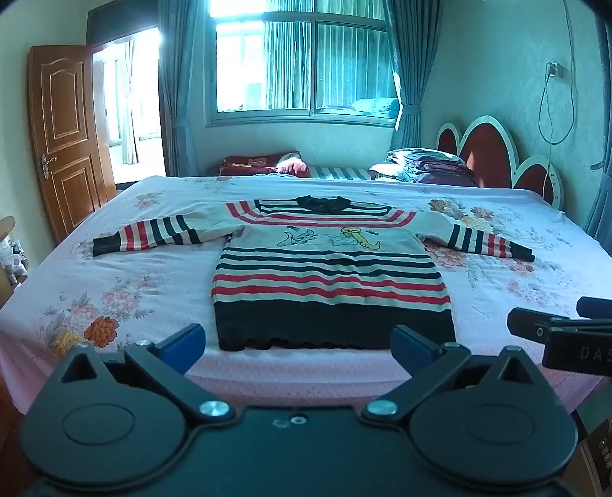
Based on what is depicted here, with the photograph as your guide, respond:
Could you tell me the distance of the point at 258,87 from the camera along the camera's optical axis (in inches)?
82.54

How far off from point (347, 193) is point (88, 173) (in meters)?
2.408

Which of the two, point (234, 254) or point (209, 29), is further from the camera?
point (209, 29)

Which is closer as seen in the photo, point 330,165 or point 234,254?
point 234,254

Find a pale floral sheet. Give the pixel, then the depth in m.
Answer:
(126, 291), 0.454 m

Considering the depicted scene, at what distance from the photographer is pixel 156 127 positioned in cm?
327.7

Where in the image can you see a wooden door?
(65, 138)

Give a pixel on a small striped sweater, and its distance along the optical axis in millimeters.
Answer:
(329, 275), 517 millimeters

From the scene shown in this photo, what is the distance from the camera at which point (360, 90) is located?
2103 millimetres

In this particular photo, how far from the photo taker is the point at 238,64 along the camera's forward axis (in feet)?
6.429

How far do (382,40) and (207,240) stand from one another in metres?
2.385

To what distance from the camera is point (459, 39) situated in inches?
60.56

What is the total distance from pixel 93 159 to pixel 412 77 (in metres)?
2.914

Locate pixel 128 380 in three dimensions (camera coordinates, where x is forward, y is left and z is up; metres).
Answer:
(0.078, 0.058, -0.041)

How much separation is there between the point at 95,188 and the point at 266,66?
189.9 cm

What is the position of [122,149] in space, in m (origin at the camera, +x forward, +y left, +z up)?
(3.374, 2.608, 1.623)

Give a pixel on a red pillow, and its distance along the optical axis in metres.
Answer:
[264, 164], 2.009 metres

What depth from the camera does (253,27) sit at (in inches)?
69.55

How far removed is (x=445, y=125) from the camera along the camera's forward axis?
202.1cm

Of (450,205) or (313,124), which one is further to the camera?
(313,124)

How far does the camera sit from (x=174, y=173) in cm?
212.7

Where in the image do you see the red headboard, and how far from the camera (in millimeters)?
[490,153], 1512 millimeters
